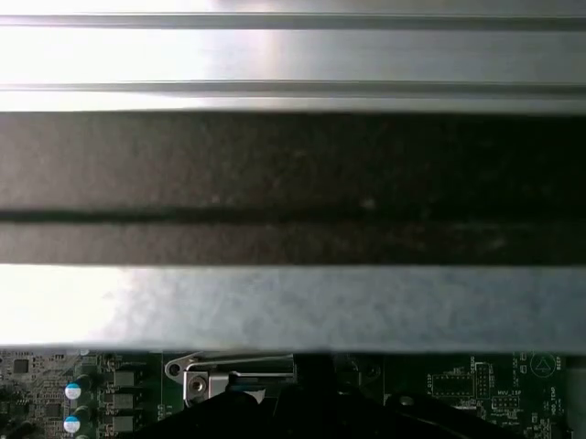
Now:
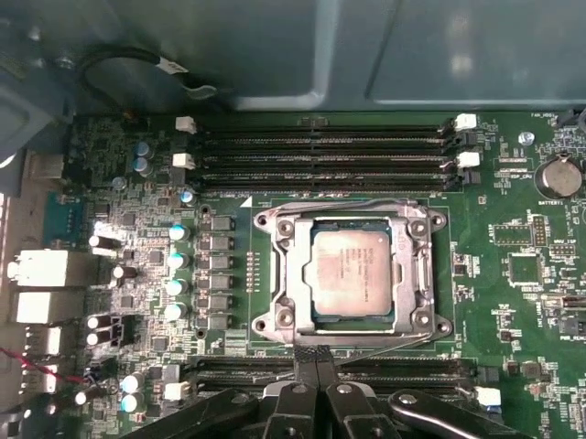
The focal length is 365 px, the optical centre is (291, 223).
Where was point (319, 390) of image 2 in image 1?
on the gripper
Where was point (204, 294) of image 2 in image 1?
out of view
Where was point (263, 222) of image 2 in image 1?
[174, 372]
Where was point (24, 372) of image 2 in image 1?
out of view
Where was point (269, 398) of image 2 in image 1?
on the gripper
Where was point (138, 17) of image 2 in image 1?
out of view
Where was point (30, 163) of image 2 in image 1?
out of view
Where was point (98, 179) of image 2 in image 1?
out of view
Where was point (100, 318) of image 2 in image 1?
out of view
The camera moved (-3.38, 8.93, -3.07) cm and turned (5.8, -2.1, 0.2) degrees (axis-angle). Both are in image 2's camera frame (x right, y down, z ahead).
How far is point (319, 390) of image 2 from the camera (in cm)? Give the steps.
Same point in image 1: it moves with the camera, so can't triangulate
Depth ≈ 11.5 cm
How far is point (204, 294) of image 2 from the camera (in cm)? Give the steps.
Same point in image 1: out of view, so can't triangulate
Depth ≈ 19.3 cm
